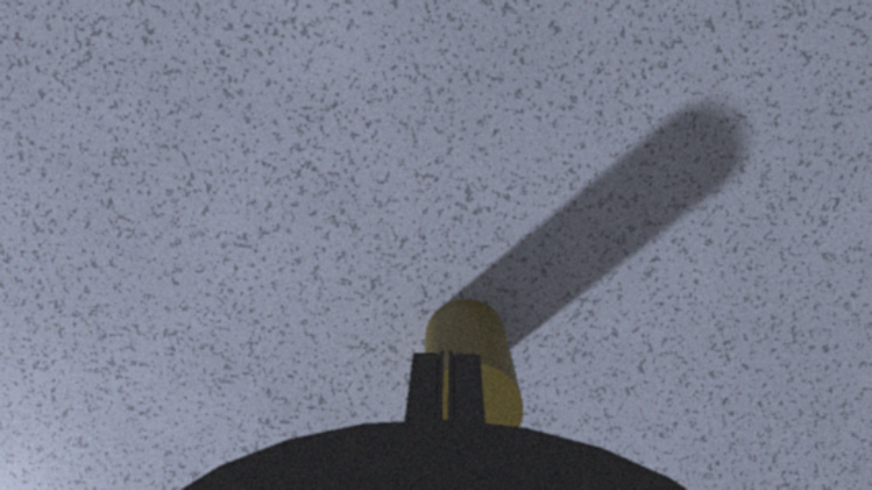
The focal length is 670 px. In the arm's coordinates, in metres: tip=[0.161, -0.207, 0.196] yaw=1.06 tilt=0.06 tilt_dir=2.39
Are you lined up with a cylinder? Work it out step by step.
Cylinder: pixel (485, 339)
Spot straight below the gripper: (443, 234)
Gap right in the picture ≈ 0.013 m
Gap up in the picture ≈ -0.024 m
Picture right, in the arm's axes = (cos(yaw), sin(yaw)) = (cos(1.06), sin(1.06)) = (0.489, 0.872)
Picture up, in the arm's axes = (-sin(yaw), cos(yaw)) = (-0.872, 0.489)
Move = gap right · picture right + gap up · picture up = 0.013 · (0.489, 0.872) + (-0.024) · (-0.872, 0.489) = (0.027, 0.000) m
Target = tip + move = (0.161, -0.207) + (0.027, 0.000) = (0.188, -0.207) m
Length of the move = √(0.027² + 0.000²) = 0.027 m
Lined up (within 0.02 m)? 0.027 ≥ 0.02, so no
